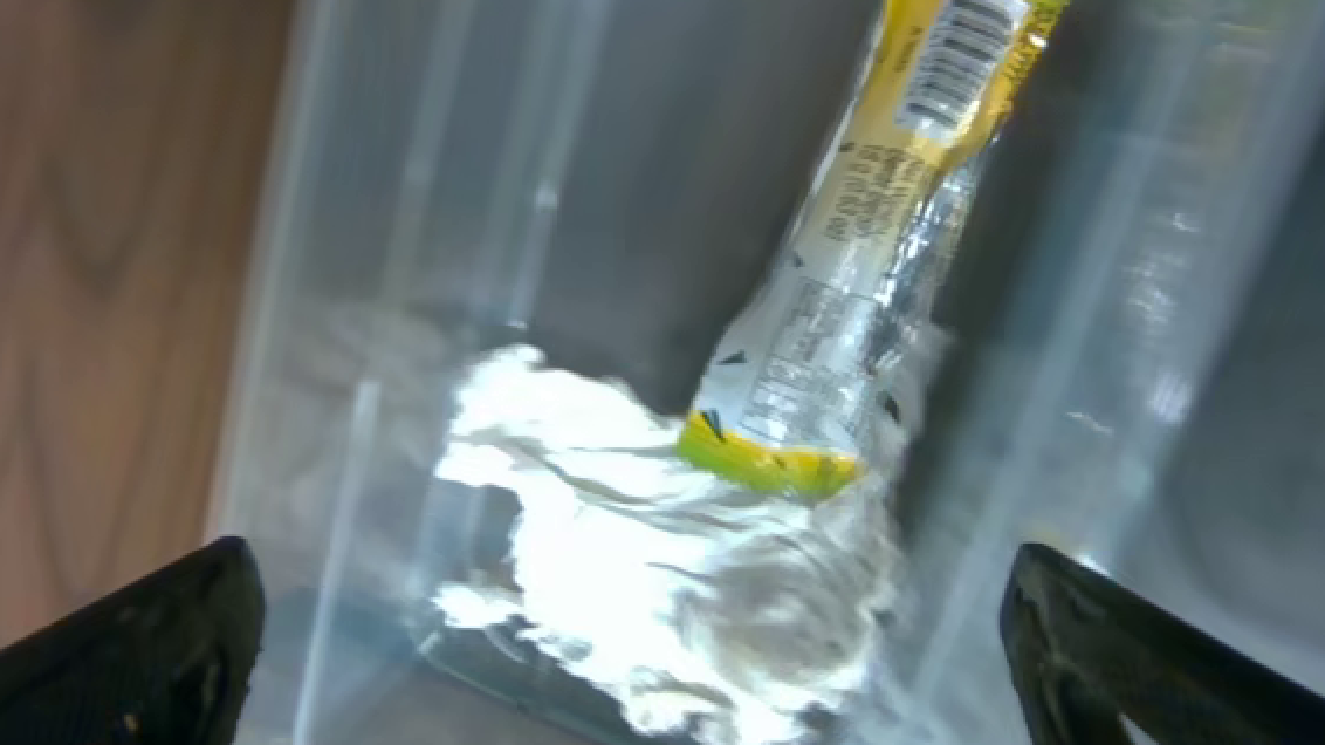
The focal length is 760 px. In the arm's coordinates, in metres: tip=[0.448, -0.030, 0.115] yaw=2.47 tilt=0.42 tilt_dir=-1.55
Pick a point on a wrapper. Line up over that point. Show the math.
Wrapper: pixel (794, 404)
Spot straight below the gripper: (733, 432)
Gap right in the image ≈ 0.015 m
Gap up in the image ≈ 0.008 m
Image right, in the arm's axes = (cos(yaw), sin(yaw)) = (cos(2.47), sin(2.47)) = (-0.783, 0.622)
Image up, in the arm's axes = (-sin(yaw), cos(yaw)) = (-0.622, -0.783)
Move = gap right × image right + gap up × image up = 0.015 × (-0.783, 0.622) + 0.008 × (-0.622, -0.783) = (-0.017, 0.003) m
Target = tip + move = (0.448, -0.030) + (-0.017, 0.003) = (0.431, -0.027) m
Distance to move = √((-0.017)² + 0.003²) = 0.017 m
Lined up before moving (within 0.02 m)? 0.017 < 0.02, so yes
